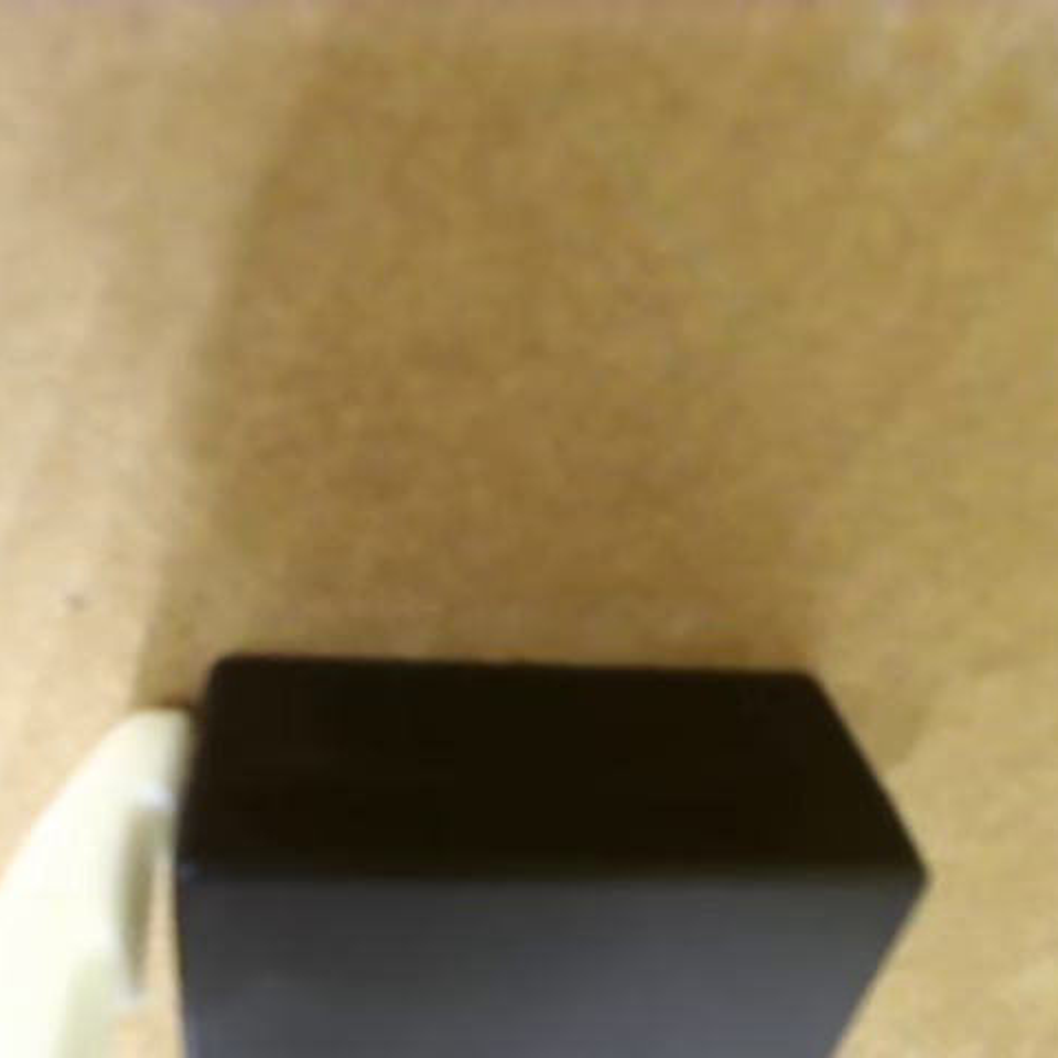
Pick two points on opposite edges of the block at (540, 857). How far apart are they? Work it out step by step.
Actual span ≈ 3.9 cm
Edge pixels: (179, 857), (918, 857)
Span in pixels = 918 - 179 = 739 px
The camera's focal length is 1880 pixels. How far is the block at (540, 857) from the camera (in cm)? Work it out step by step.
Depth = focal length · actual span / span in pixels = 1880 · 3.9 / 739 = 9.9 cm
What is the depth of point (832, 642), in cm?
11.2
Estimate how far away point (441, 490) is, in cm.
10.2
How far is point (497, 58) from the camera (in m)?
0.088
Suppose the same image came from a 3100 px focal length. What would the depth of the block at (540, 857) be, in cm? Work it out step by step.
Depth = focal length · actual span / span in pixels = 3100 · 3.9 / 739 = 16.4 cm
